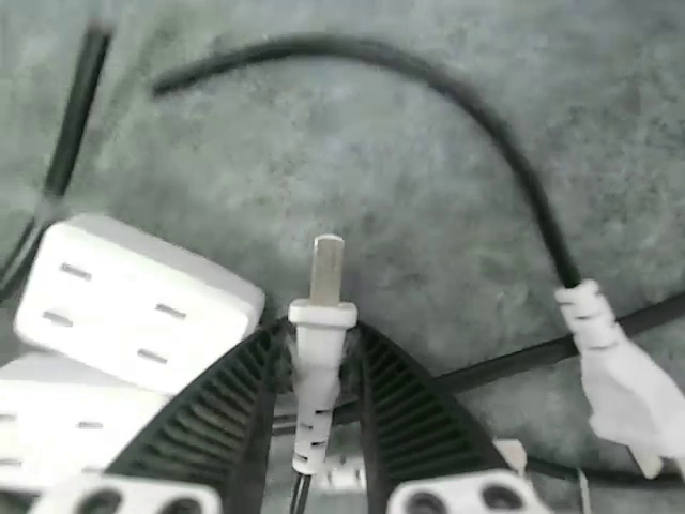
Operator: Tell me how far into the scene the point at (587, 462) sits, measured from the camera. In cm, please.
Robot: 12.4
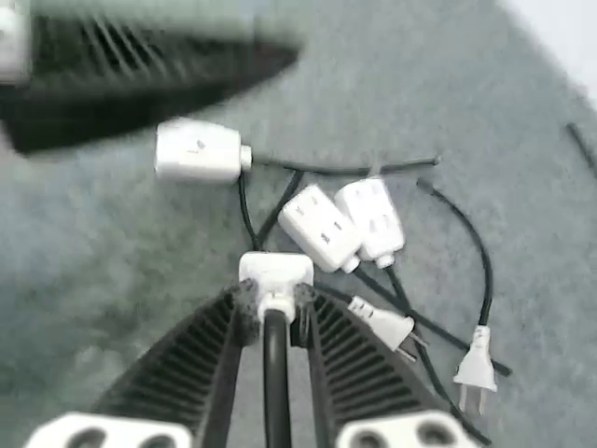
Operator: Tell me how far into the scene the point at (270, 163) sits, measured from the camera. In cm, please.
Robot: 28.1
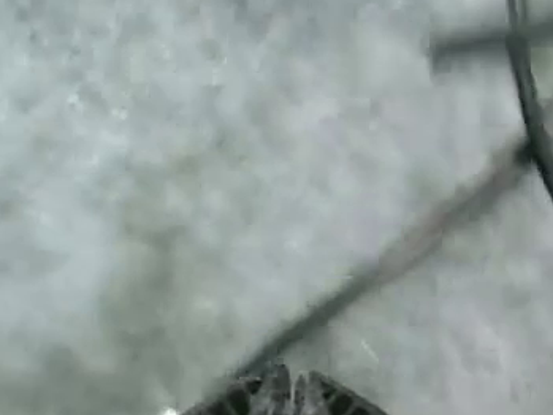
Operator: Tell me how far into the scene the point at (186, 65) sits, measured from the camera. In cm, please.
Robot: 13.6
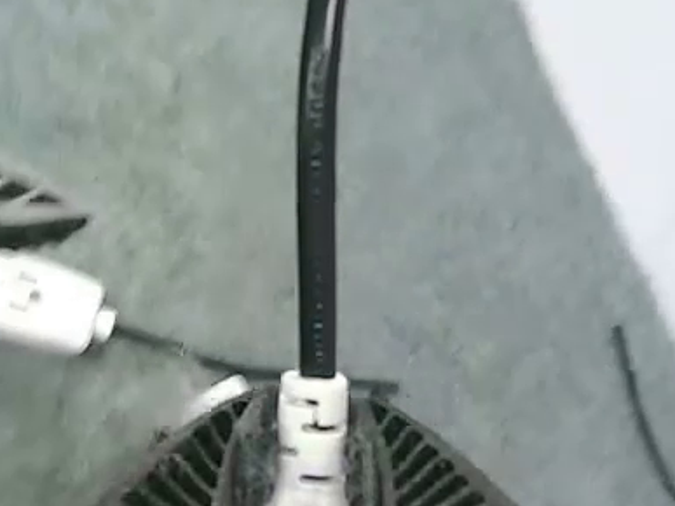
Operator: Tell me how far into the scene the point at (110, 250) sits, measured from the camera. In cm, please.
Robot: 34.1
